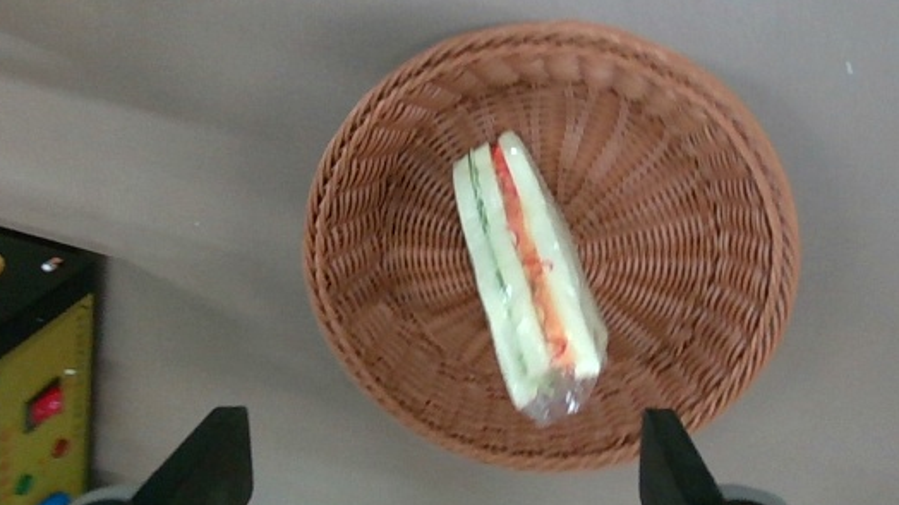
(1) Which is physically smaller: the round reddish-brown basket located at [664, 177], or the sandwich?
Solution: the sandwich
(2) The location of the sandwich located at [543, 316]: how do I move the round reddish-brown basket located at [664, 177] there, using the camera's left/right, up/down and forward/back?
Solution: 7.9 cm left, 7.5 cm down and 6.6 cm back
